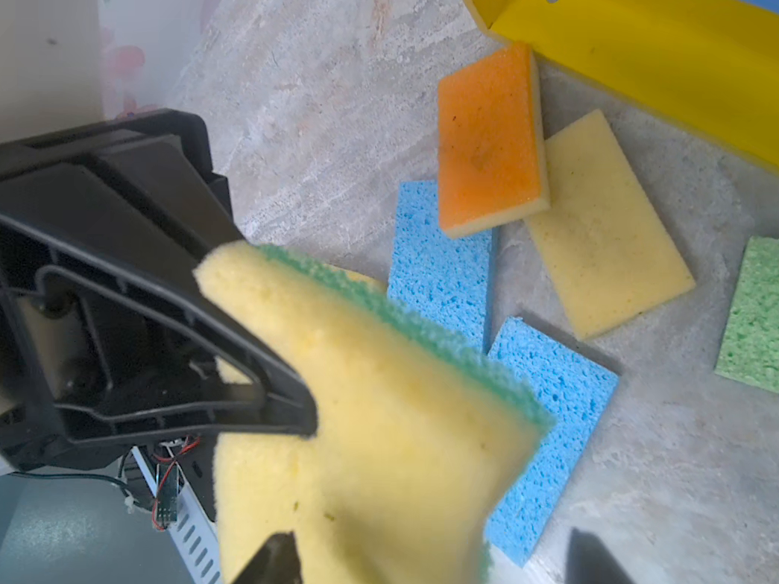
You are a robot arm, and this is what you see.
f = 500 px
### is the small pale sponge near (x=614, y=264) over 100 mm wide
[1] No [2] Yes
1

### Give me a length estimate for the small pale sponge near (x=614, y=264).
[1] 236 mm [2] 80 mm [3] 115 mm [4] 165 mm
3

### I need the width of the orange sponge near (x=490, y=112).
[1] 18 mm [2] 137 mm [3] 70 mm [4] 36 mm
3

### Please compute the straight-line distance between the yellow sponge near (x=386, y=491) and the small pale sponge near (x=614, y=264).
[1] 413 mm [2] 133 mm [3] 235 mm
3

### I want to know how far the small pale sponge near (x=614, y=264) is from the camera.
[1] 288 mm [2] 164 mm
1

